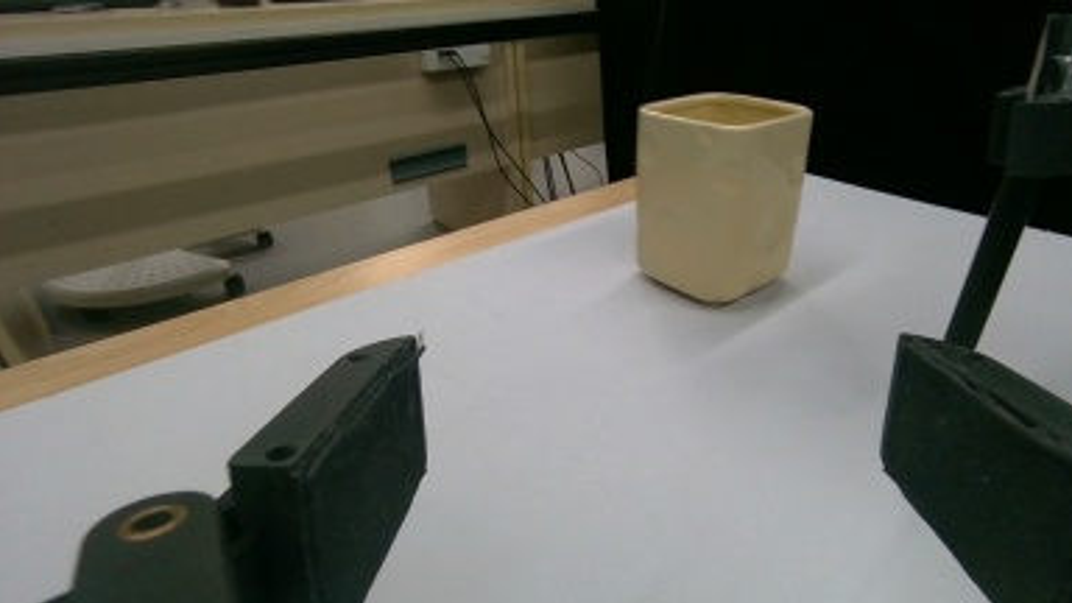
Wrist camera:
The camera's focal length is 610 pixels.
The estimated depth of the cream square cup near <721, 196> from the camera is 332 mm.
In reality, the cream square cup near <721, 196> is 96 mm wide.
